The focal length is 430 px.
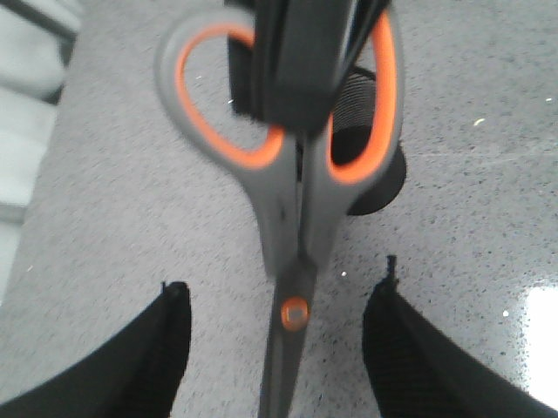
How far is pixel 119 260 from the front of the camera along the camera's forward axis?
0.43m

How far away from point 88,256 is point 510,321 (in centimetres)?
38.2

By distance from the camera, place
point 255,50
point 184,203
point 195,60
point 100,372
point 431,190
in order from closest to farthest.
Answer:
1. point 100,372
2. point 255,50
3. point 431,190
4. point 184,203
5. point 195,60

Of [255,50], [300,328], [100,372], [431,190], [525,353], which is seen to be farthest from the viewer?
[431,190]

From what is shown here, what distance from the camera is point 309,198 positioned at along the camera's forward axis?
0.14 m

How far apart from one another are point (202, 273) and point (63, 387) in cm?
33.1

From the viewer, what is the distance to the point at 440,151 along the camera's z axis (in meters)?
0.35

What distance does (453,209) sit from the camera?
0.34 metres

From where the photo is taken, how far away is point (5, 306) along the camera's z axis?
45.7 cm

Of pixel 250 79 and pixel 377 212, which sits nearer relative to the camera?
pixel 250 79

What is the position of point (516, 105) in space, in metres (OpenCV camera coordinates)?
(0.188, -0.068, 0.344)

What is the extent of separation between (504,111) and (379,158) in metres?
0.27

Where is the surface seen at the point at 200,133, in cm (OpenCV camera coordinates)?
(-2.3, -1.7, 12.4)

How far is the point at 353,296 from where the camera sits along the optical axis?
34.3 cm

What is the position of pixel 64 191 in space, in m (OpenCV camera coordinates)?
(-0.237, -0.001, 0.477)

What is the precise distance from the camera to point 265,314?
1.191 feet

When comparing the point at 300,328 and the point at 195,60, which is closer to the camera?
the point at 300,328

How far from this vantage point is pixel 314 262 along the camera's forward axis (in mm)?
145

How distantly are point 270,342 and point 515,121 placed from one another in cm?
28.5

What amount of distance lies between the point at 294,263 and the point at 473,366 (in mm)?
73

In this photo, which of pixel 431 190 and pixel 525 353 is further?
pixel 431 190

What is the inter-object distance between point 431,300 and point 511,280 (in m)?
0.06

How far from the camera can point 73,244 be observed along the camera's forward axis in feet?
1.48
